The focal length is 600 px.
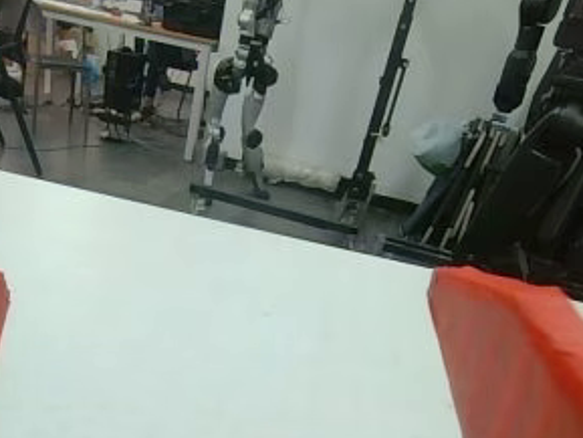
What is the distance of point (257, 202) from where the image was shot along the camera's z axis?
2.897 m

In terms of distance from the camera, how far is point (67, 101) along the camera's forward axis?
3830 mm

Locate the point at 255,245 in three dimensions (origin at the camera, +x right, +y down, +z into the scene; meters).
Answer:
(-0.035, 0.026, 0.594)

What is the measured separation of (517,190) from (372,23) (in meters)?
1.388

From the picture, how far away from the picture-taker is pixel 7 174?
2.060 ft

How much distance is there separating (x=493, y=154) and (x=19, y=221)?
95.93 inches

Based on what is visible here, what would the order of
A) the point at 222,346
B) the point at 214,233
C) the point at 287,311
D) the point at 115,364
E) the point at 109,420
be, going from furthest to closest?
the point at 214,233, the point at 287,311, the point at 222,346, the point at 115,364, the point at 109,420

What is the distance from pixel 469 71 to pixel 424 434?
3.167 meters

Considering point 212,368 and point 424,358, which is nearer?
point 212,368

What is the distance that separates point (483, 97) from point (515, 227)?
1141 mm

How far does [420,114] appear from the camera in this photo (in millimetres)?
3389

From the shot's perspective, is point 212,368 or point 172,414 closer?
point 172,414

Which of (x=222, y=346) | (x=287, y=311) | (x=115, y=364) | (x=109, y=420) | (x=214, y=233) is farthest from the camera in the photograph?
(x=214, y=233)

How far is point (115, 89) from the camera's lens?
381.4cm

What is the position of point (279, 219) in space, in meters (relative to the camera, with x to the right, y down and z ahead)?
(-0.062, 0.004, 3.029)

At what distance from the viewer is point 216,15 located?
11.386 ft

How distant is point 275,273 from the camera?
0.532 metres

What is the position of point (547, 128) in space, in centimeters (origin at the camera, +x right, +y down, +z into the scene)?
(84.7, -28.5, 223.7)

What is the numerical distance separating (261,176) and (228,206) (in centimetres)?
32.7

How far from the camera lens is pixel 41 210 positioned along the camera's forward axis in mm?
555

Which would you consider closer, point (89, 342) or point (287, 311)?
point (89, 342)

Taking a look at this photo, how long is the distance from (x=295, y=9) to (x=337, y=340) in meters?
3.128

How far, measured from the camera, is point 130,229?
0.557m
